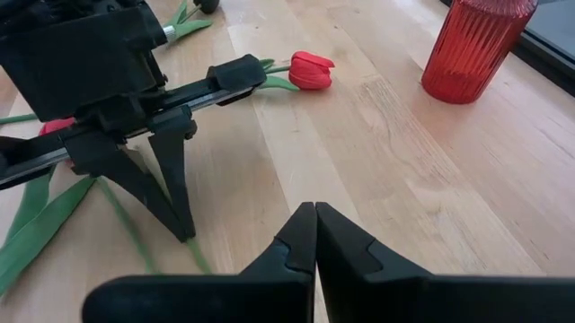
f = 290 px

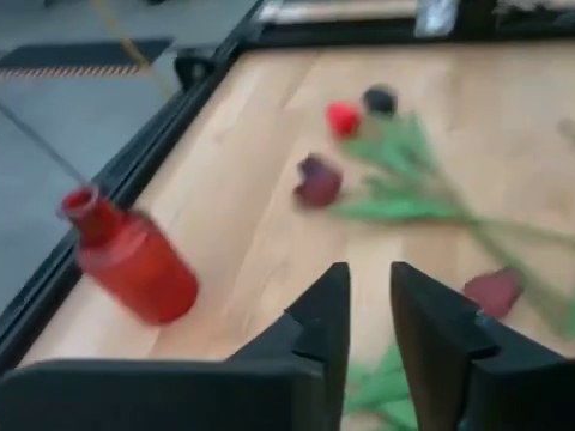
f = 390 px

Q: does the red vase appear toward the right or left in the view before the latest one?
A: right
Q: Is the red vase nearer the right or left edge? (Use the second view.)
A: left
